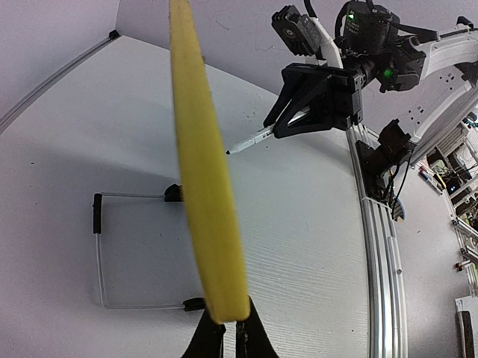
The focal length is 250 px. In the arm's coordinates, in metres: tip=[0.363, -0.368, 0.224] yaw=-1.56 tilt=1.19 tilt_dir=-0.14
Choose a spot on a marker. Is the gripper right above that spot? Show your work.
Marker: at (250, 139)
Where the gripper would land: (168, 335)
Offset right in the image ~ 0.037 m
Offset up in the image ~ 0.164 m
Image right, in the arm's axes = (cos(yaw), sin(yaw)) = (cos(-1.56), sin(-1.56)) = (0.011, -1.000)
Image up, in the arm's axes = (-sin(yaw), cos(yaw)) = (1.000, 0.011)
Move = offset right * image right + offset up * image up = 0.037 * (0.011, -1.000) + 0.164 * (1.000, 0.011) = (0.164, -0.035) m
New position = tip + move = (0.363, -0.368) + (0.164, -0.035) = (0.527, -0.403) m
Length of the move = sqrt(0.164**2 + (-0.035)**2) = 0.168 m
Lined up (within 0.02 m)? 0.168 >= 0.02, so no
